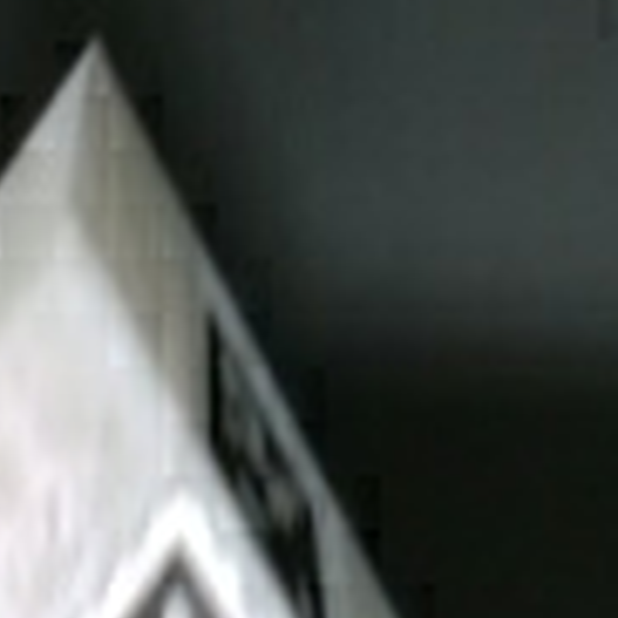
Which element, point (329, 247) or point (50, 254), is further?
point (329, 247)

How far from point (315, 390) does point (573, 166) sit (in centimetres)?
3.6

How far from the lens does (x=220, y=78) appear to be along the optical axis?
0.419 ft

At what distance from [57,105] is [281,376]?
3.5 centimetres

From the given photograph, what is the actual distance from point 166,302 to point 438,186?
3.8cm

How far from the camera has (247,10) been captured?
0.13 metres

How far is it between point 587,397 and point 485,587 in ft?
0.07

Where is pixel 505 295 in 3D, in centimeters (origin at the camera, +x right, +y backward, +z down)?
(2.5, -13.8, -0.1)

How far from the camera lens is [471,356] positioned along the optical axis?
14.0 centimetres

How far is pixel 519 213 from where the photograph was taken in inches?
5.35

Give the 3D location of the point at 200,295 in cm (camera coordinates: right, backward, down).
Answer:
(-1.3, -12.4, -0.1)

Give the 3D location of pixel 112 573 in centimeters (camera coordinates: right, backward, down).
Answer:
(-1.9, -10.6, 1.5)

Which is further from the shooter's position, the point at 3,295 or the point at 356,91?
the point at 356,91

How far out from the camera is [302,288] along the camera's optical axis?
0.444 feet

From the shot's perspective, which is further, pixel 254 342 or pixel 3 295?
pixel 254 342

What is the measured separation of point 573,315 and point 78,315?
68 millimetres

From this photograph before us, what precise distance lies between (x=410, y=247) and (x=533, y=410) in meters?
0.02

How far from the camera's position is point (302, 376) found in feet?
0.45

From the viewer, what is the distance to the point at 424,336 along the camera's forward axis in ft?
0.45

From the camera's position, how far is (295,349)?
0.14 meters

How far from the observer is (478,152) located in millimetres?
134
